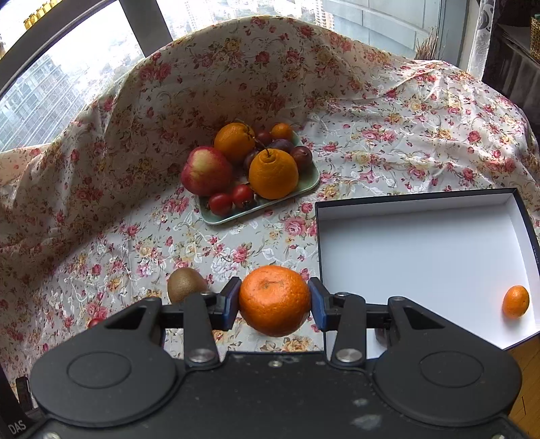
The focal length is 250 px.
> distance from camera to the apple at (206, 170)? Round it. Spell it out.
thirty-three centimetres
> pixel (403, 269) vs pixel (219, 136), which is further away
pixel (219, 136)
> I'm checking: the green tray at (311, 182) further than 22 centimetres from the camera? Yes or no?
yes
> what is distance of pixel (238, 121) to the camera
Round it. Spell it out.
forty centimetres
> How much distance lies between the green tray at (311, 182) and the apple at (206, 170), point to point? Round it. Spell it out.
fifteen centimetres
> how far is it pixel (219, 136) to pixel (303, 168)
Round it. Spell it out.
fourteen centimetres
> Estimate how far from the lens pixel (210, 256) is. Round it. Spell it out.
thirty-three centimetres
